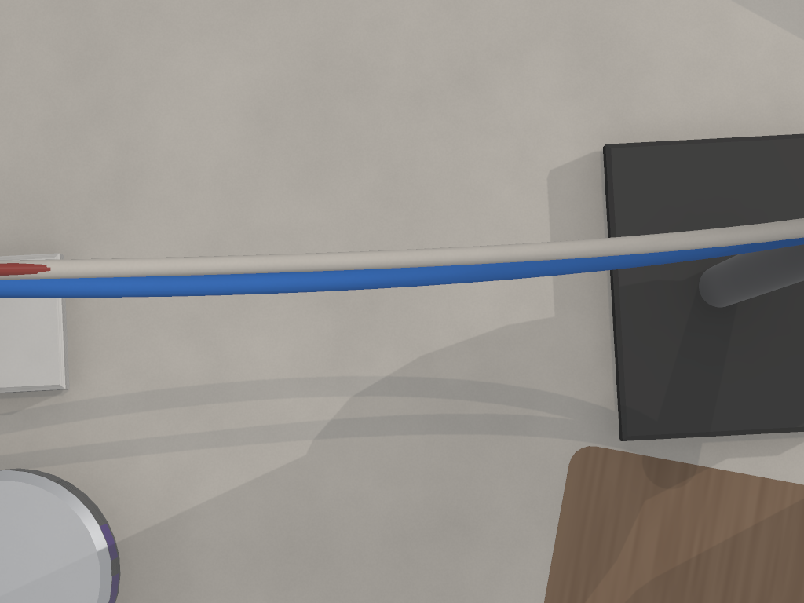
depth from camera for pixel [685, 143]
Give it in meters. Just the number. 0.884
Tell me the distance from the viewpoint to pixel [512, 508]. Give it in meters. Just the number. 0.890
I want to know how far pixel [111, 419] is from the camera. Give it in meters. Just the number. 0.891
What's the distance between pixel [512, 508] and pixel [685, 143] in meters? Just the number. 0.166
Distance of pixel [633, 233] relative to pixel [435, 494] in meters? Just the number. 0.134
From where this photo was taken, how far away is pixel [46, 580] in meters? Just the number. 0.853
